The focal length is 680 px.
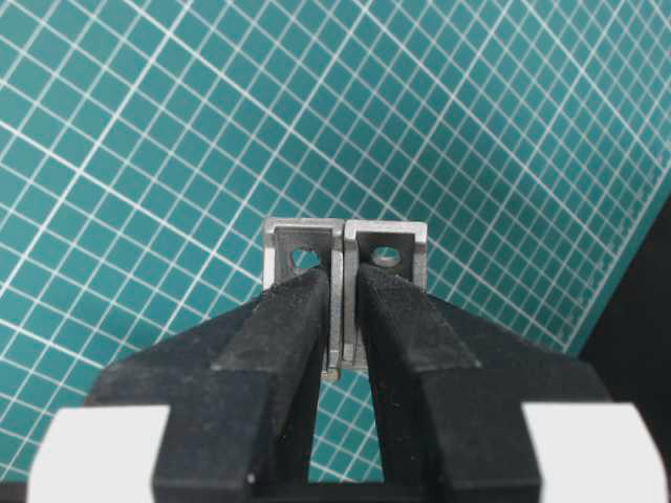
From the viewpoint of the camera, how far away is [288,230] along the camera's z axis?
14.2 centimetres

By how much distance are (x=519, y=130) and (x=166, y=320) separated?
0.152 meters

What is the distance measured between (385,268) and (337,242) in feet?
0.067

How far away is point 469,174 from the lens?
0.261 metres

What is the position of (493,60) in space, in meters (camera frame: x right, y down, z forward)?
(0.060, -0.074, 0.252)

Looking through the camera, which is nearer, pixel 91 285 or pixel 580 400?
pixel 580 400

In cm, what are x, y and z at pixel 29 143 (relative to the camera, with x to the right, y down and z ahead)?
(-8.4, -3.3, 19.0)

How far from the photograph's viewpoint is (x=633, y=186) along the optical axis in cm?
30.2

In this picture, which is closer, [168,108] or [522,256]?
[168,108]

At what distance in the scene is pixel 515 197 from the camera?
274mm

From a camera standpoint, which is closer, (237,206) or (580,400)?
(580,400)

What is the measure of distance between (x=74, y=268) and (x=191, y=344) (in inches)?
5.05

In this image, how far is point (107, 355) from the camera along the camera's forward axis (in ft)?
0.708

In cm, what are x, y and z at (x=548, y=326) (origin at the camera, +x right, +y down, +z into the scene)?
(9.6, 2.9, 30.1)

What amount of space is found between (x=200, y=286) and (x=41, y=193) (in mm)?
57

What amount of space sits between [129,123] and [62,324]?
0.064m

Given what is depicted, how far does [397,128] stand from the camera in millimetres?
241

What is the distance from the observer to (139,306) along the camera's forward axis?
21.7 cm

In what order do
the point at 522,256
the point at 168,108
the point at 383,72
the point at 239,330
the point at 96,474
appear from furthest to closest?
the point at 522,256 > the point at 383,72 > the point at 168,108 > the point at 239,330 > the point at 96,474

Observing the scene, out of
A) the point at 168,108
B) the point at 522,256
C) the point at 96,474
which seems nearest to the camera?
the point at 96,474

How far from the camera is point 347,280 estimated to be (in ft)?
0.459

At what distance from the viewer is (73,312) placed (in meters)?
0.208
